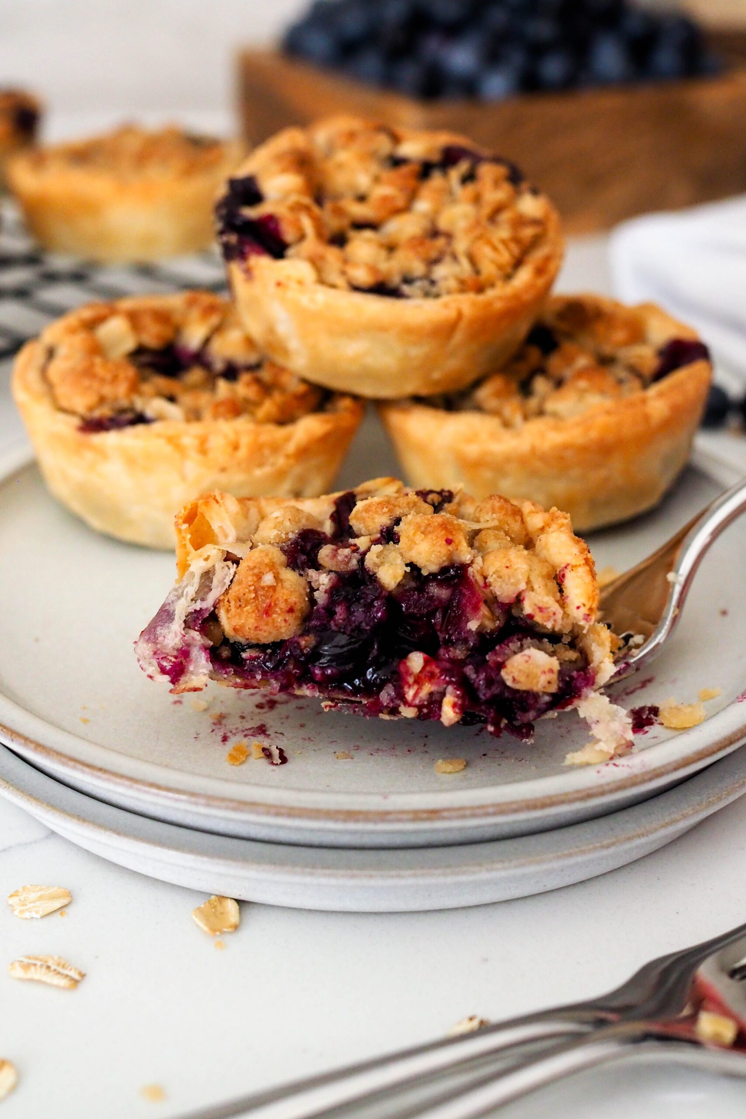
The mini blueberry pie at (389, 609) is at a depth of 29.4 cm.
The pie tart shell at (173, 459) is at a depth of 36.5 cm.
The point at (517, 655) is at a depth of 28.8 cm.
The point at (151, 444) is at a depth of 36.4 cm.
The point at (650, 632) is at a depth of 32.6 cm.
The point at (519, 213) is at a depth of 39.2 cm.
